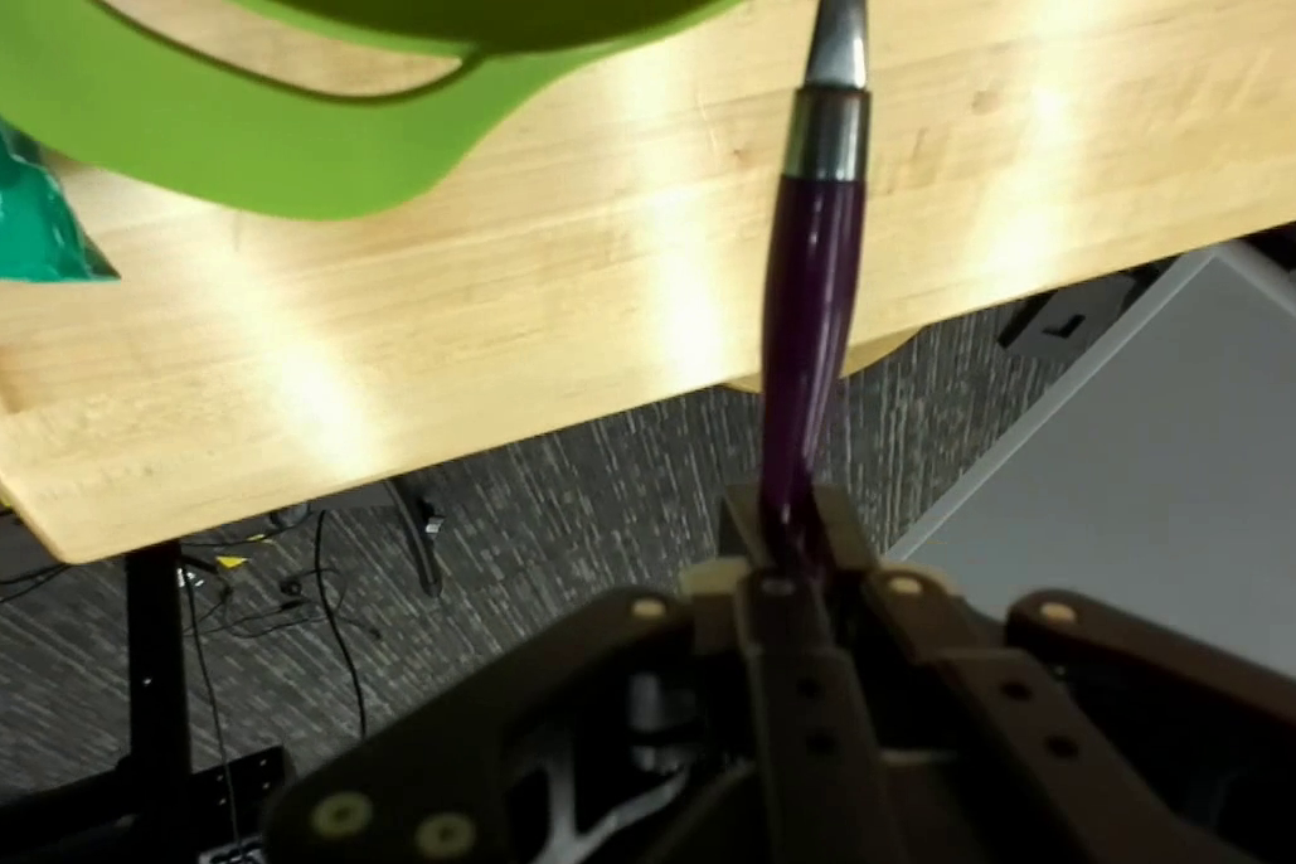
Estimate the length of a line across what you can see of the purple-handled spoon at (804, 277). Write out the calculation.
Actual span ≈ 1.5 cm
Edge pixels: (767, 273), (855, 284)
Apparent span = √((855 - 767)² + (284 - 273)²) = 89 px
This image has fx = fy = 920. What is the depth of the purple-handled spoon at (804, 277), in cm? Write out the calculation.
Depth = focal length · actual span / apparent span = 920 · 1.5 / 89 = 15.5 cm
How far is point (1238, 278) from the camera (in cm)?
172.0
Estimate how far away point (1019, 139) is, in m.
0.342
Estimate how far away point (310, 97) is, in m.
0.156
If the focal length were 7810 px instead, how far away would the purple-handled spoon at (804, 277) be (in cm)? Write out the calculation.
Depth = focal length · actual span / apparent span = 7810 · 1.5 / 89 = 131.6 cm
